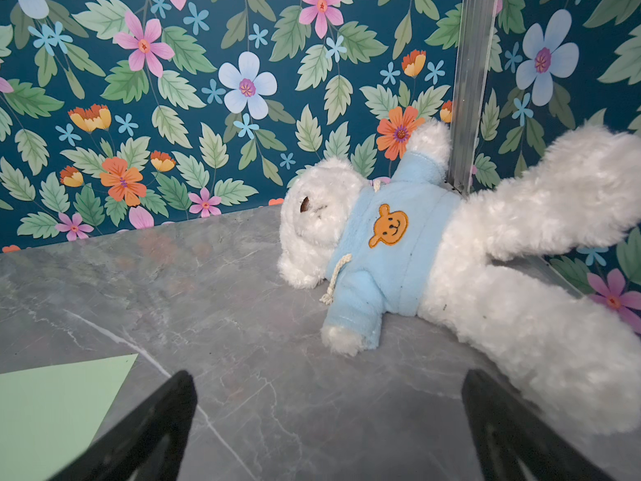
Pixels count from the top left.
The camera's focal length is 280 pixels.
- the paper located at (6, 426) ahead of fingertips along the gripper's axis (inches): 2.9
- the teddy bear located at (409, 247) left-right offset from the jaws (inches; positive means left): -2.8
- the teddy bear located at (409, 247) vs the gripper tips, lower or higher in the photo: higher
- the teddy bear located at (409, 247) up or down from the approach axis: down
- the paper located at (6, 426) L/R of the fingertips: left
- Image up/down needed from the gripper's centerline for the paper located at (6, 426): down
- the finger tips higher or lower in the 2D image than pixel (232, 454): higher
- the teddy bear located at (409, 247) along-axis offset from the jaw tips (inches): 5.4
